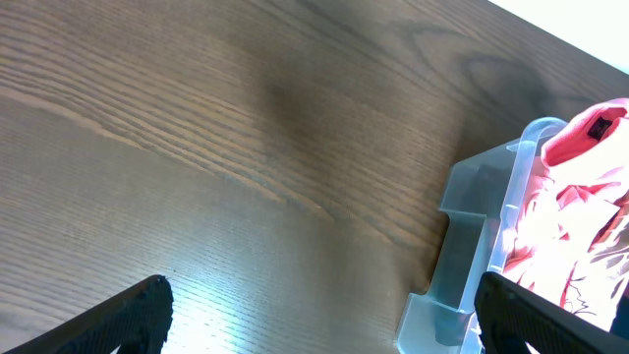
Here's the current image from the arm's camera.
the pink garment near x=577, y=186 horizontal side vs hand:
right
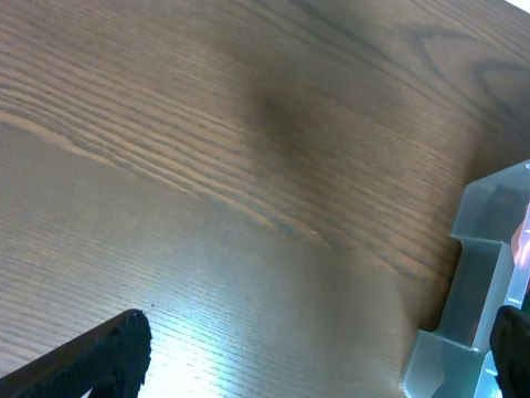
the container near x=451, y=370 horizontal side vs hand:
right
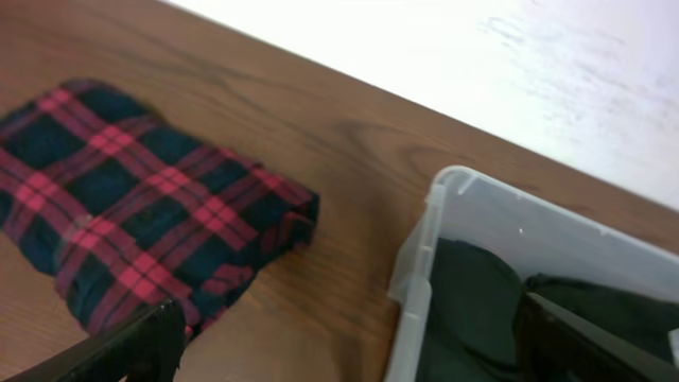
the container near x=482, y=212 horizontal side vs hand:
right
